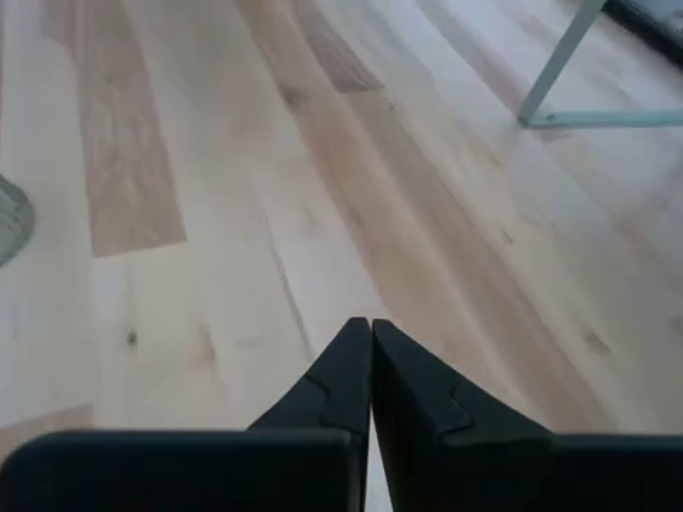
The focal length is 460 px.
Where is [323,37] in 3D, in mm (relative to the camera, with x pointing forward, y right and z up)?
(390, -15, 184)

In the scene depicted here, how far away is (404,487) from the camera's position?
7.5cm

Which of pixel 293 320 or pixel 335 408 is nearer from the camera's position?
pixel 335 408

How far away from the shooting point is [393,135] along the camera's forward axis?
32.3 cm

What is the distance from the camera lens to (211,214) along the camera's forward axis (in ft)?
0.83

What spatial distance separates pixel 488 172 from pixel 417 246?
9.2 centimetres

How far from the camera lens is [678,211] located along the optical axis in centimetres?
32.5

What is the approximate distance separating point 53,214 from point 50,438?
9.51 inches

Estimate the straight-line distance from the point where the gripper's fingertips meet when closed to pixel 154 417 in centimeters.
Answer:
12.2

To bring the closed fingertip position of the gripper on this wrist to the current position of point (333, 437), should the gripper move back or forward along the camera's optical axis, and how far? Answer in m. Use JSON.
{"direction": "back", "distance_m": 0.073}

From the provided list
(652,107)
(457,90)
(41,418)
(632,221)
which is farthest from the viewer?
(652,107)

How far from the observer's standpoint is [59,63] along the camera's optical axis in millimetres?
312

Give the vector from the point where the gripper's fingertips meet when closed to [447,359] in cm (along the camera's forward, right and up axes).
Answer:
(11.5, 4.4, -3.1)

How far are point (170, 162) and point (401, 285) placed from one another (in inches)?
6.05

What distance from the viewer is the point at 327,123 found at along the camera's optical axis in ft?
1.05

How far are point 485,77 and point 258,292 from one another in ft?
0.94

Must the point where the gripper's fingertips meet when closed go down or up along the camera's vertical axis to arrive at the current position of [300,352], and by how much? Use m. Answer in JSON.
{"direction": "down", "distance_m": 0.025}

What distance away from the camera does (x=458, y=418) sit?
0.06 m

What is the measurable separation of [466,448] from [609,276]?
0.27 m

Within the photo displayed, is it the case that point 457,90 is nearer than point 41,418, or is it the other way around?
point 41,418

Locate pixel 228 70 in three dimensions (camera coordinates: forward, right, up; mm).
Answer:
(339, -84, 137)

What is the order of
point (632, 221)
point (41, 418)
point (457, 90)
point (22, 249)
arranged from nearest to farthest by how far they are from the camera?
point (41, 418) → point (22, 249) → point (632, 221) → point (457, 90)

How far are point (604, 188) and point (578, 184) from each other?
19 millimetres

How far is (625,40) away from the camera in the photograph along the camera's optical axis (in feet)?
1.58

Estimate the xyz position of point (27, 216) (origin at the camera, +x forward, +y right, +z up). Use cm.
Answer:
(23.2, -16.1, 2.0)

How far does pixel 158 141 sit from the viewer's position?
0.923ft

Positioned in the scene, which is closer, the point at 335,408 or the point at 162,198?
the point at 335,408
